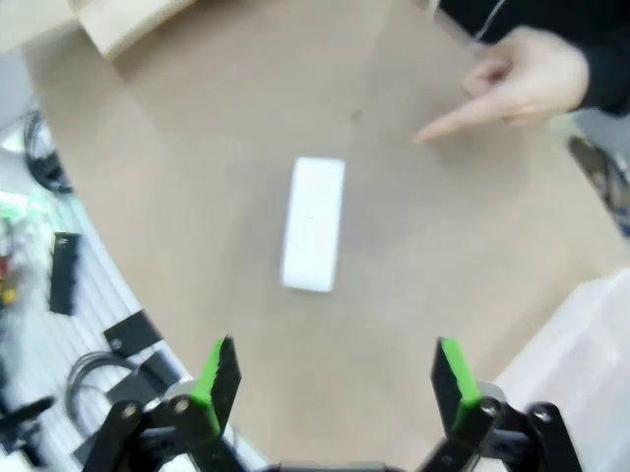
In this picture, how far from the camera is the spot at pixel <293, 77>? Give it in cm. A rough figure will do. roughly 44 cm
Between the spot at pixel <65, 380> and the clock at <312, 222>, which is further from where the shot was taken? the spot at pixel <65, 380>
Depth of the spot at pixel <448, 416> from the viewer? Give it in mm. roughly 107 mm
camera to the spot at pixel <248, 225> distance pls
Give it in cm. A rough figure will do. roughly 41 cm
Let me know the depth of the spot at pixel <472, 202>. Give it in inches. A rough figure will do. roughly 16 in
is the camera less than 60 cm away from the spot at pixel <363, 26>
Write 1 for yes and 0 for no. 1
